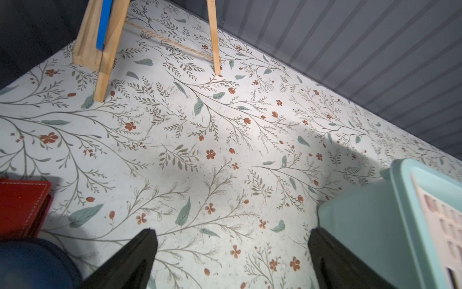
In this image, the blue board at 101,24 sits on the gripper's left.
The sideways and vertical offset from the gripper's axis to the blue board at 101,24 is 5 in left and 5 in up.
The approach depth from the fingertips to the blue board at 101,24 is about 6 in.
